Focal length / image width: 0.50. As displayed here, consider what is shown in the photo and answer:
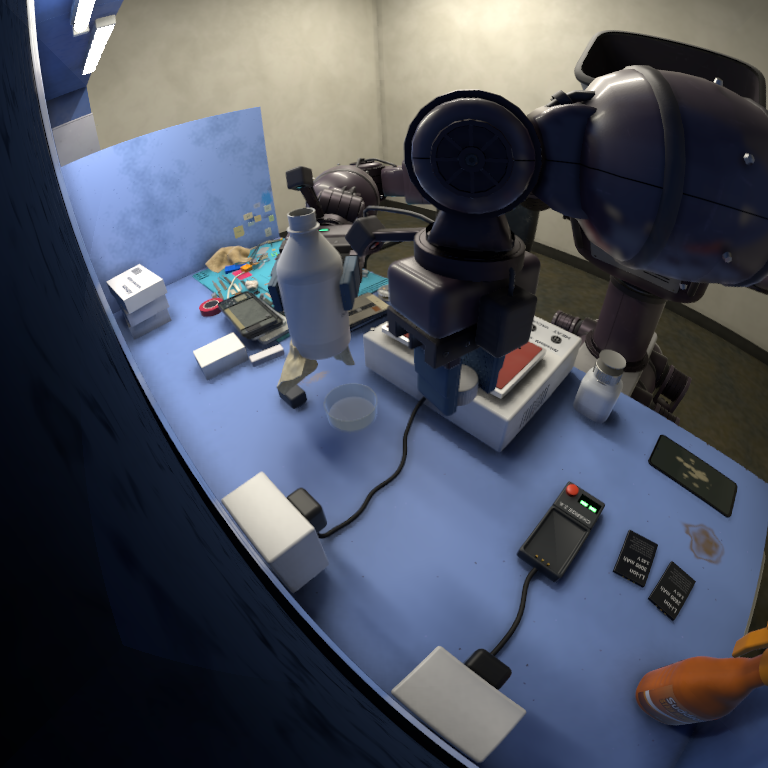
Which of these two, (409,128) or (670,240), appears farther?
(409,128)

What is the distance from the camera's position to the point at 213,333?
73.5 centimetres

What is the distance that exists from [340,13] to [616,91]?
3749mm

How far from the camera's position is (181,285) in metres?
0.93

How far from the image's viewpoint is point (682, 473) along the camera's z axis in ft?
1.42

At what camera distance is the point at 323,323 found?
1.345 feet

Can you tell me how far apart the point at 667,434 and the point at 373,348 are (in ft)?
1.60

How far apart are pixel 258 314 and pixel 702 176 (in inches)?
28.12

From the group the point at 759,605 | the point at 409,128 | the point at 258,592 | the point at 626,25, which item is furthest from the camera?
the point at 626,25

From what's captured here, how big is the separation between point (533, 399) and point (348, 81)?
140.41 inches

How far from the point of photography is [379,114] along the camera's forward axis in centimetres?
314.1

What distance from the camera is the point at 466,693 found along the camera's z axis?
19.8cm

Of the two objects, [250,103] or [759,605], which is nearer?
[759,605]

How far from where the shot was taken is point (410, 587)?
1.204 ft

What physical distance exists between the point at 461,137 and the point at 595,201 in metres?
0.07

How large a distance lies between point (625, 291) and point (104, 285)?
50.96 inches

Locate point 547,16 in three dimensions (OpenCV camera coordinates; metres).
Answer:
(1.125, -2.529, 1.624)

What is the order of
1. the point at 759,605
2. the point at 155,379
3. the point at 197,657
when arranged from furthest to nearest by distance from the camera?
the point at 759,605 → the point at 155,379 → the point at 197,657

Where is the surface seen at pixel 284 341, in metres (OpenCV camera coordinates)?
(-0.185, -0.079, 0.699)

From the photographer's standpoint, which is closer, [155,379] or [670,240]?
[670,240]

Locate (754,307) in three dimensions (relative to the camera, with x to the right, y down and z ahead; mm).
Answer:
(2470, -510, 1698)

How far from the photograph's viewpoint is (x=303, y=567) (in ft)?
1.05

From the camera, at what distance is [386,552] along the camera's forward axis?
399mm
